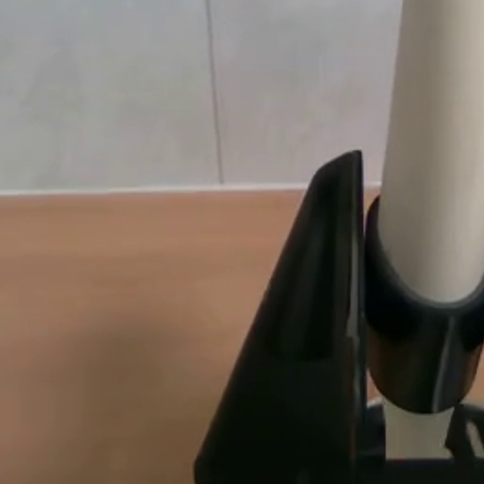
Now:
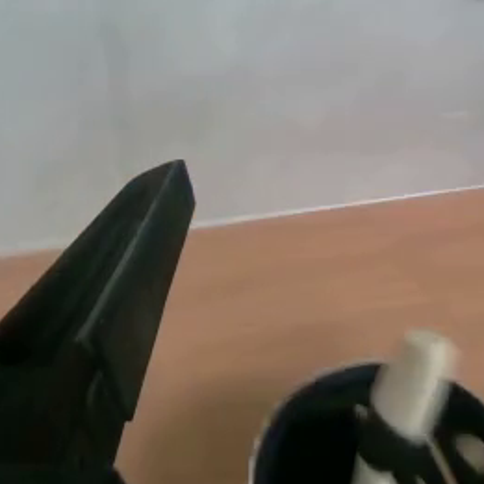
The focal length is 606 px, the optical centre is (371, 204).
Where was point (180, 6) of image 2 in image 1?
out of view
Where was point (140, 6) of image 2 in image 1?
out of view
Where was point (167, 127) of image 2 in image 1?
[255, 71]
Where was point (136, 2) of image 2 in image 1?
out of view
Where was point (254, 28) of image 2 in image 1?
out of view
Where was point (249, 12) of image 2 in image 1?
out of view
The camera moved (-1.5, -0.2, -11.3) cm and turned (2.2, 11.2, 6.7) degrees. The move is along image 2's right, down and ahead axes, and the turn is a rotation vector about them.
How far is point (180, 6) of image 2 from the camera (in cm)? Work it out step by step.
In image 1: out of view, so can't triangulate
Estimated depth ≈ 63.9 cm
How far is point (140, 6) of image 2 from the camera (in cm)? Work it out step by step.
In image 1: out of view, so can't triangulate
Estimated depth ≈ 62.3 cm
